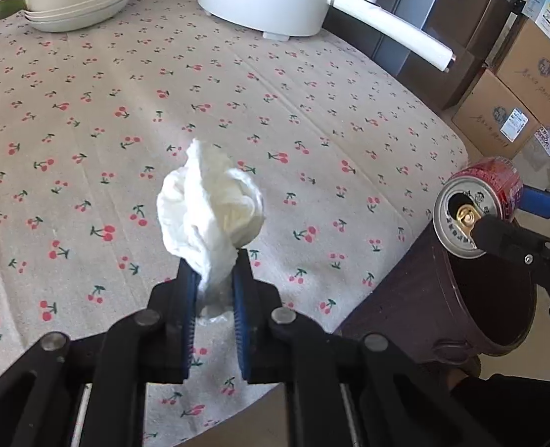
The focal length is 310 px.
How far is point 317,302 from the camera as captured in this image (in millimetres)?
193

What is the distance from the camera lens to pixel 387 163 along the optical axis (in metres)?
0.30

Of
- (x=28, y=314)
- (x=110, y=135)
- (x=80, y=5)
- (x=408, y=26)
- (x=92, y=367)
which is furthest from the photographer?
(x=408, y=26)

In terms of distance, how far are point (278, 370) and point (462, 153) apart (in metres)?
0.43

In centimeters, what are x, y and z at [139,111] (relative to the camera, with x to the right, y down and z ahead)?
(-12.1, -10.1, 24.3)

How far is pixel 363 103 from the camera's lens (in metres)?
0.35

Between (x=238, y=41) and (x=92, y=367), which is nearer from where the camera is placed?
(x=92, y=367)

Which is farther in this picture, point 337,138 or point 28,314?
point 337,138

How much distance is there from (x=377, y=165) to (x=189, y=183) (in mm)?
232

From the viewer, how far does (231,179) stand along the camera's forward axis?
0.11m

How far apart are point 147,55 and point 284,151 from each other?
0.20 metres

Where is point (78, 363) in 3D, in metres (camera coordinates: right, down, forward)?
(-0.048, 0.039, 0.061)

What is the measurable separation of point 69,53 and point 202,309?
1.143 feet

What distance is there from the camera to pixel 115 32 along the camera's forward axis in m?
0.29

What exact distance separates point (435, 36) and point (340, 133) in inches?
17.38

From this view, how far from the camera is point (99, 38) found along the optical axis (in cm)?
28.2

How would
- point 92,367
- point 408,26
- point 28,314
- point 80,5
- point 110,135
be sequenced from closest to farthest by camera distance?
point 92,367, point 28,314, point 110,135, point 80,5, point 408,26

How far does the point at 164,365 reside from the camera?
0.07m

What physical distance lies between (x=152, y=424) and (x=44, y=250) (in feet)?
0.43

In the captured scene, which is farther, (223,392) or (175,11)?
(175,11)

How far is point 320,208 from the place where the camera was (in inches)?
9.25

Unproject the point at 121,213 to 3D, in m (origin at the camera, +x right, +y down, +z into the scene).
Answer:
(-0.106, -0.005, 0.193)

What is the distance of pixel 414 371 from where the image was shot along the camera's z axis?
64mm
